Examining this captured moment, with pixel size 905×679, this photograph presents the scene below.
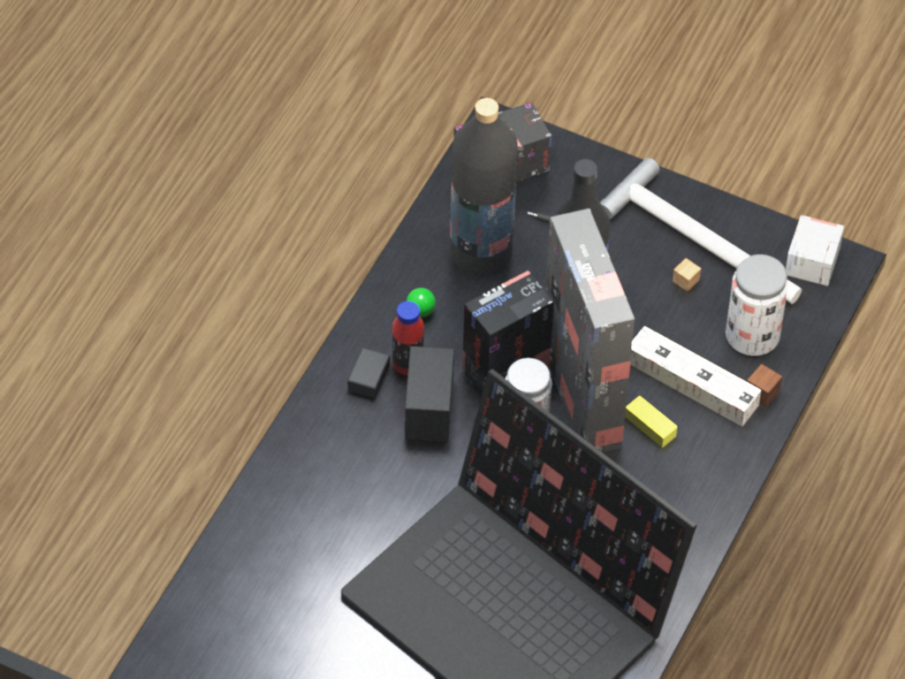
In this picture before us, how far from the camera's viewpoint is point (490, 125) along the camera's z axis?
466.8 centimetres

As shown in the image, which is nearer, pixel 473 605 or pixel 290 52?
pixel 473 605

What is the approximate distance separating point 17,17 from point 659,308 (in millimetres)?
1671

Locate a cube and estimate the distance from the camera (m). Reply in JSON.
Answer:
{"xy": [686, 274], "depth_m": 4.858}

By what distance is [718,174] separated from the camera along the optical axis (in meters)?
5.881

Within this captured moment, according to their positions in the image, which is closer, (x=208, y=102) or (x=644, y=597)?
(x=644, y=597)

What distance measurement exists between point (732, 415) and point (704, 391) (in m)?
0.050

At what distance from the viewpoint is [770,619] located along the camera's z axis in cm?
536.9

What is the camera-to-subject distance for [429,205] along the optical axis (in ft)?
16.257

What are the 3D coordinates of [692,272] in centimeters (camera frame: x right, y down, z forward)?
(33.3, -9.2, 486.0)

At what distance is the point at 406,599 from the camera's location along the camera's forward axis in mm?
4556

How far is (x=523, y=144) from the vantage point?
4921mm

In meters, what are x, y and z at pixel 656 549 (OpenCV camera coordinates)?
(0.258, 0.266, 4.449)

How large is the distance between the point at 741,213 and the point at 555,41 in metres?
1.166

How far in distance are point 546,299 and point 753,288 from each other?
0.281 meters

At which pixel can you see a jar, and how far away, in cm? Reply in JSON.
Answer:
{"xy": [756, 305], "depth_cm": 471.2}

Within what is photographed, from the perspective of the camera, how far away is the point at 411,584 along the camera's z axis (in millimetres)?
4569

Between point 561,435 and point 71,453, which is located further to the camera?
point 71,453

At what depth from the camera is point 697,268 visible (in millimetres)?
4865
